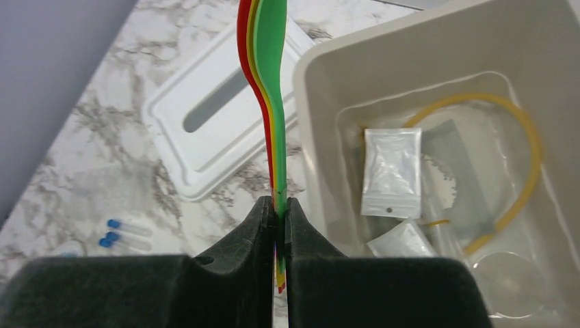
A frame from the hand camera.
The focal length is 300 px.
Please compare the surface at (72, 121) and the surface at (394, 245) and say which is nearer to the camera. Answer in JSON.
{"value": "surface at (394, 245)"}
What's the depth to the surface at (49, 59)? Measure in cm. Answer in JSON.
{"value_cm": 56.6}
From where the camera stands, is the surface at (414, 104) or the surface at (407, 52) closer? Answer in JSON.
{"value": "surface at (407, 52)"}
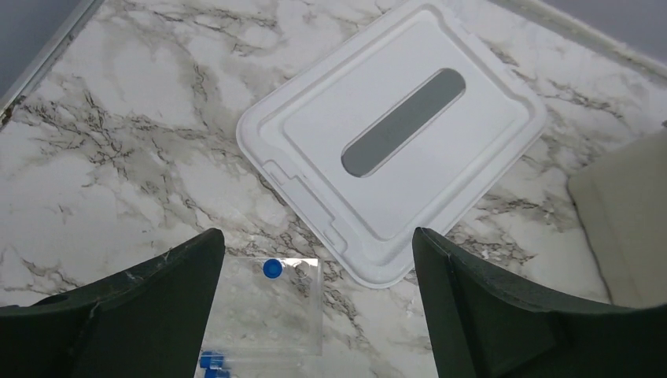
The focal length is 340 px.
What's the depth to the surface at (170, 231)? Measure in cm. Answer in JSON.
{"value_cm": 30.3}
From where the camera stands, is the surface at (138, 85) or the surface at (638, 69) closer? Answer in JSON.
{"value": "surface at (138, 85)"}
